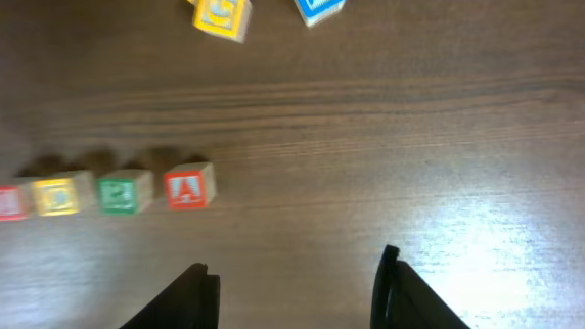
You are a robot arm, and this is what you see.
viewer distance to the spot at pixel x=48, y=106 - 27 cm
viewer distance to the spot at pixel x=238, y=198 - 29 cm
viewer distance to the spot at pixel x=16, y=25 - 26 cm
viewer distance to the spot at pixel x=523, y=139 - 28 cm
viewer distance to the spot at pixel x=278, y=94 - 27 cm
viewer distance to the spot at pixel x=294, y=252 - 30 cm
the spot at pixel x=454, y=220 camera range - 29 cm
